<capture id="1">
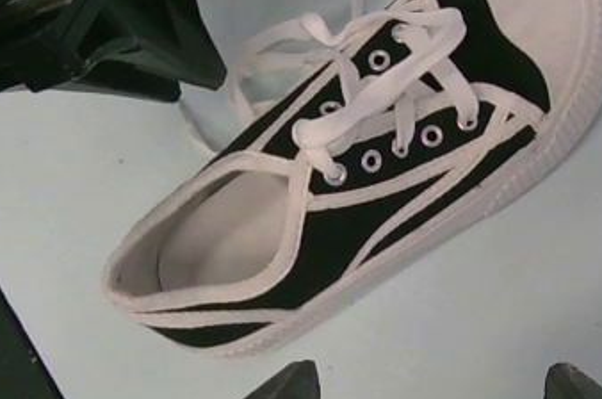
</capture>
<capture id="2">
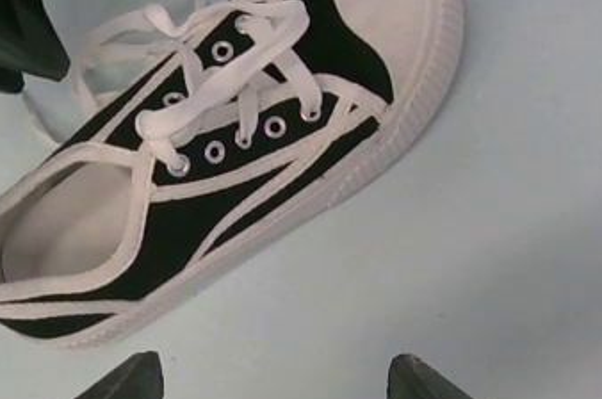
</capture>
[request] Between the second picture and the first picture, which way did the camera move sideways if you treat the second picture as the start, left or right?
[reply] left
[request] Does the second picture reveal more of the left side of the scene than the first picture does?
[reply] no
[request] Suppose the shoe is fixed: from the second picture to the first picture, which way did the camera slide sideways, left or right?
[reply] left
